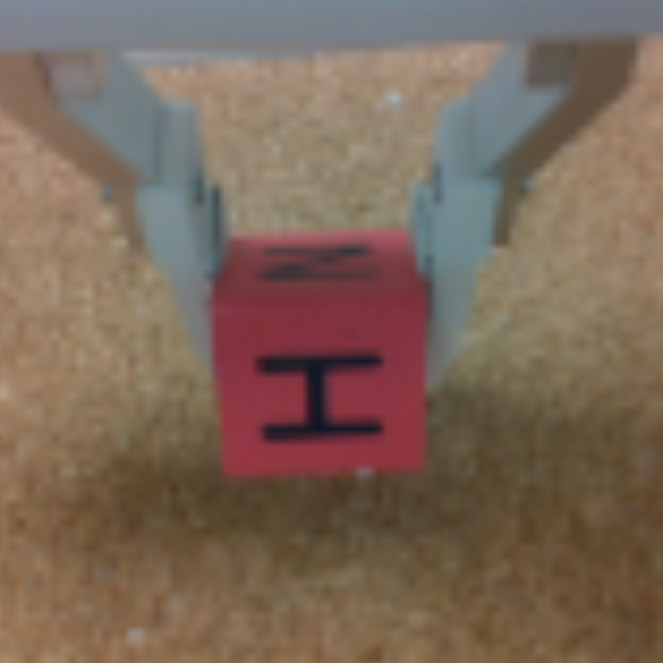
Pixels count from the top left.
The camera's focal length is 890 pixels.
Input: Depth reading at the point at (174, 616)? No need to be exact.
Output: Depth: 0.16 meters.
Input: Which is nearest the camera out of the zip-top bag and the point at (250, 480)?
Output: No zip-top bag in view, so I can't say.
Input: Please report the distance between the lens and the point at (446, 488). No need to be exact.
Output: 0.18 meters or so.
